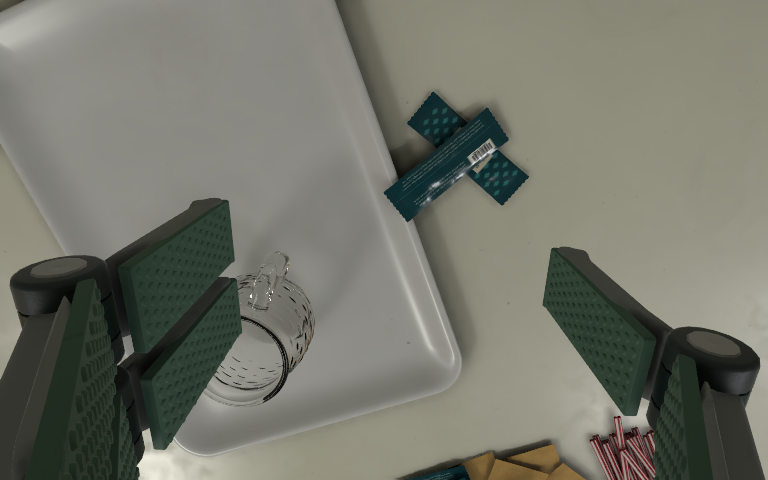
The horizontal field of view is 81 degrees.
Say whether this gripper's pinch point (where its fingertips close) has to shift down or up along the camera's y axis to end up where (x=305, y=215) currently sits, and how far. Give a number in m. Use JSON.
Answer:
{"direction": "up", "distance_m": 0.037}

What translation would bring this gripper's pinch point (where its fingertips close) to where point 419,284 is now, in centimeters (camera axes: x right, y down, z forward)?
(2.5, 1.7, 17.4)

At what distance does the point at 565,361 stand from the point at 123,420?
13.53 inches

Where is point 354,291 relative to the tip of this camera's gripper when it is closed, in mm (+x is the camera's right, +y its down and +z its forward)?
(-27, 24, 187)

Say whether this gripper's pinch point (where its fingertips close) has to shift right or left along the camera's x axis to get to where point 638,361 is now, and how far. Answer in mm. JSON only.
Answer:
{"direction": "right", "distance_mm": 66}

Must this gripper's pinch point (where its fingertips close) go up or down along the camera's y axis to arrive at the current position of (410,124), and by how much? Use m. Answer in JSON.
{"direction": "up", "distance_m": 0.102}

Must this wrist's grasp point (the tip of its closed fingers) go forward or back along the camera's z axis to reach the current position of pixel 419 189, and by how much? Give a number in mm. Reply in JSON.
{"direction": "forward", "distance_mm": 147}

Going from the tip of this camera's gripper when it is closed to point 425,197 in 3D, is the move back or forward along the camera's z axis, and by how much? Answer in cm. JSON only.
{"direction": "forward", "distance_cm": 14.9}

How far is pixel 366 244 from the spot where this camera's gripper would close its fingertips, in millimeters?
177

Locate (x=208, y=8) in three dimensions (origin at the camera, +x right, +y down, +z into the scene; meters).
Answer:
(-0.121, -0.159, 0.308)

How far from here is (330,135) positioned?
328 millimetres

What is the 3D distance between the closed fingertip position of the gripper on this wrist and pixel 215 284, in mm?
70

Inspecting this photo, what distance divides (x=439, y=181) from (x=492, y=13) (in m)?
0.118

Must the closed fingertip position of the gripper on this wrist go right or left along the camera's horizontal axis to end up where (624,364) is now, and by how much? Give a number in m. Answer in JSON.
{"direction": "right", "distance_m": 0.066}

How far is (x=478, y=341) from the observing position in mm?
373

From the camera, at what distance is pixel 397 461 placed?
1.349ft

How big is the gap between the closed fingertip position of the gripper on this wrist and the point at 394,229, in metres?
0.167

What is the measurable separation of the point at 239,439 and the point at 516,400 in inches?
9.67

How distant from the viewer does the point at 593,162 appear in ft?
1.075

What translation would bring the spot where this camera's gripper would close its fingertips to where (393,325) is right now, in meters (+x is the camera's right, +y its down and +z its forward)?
(0.005, 0.053, 0.194)
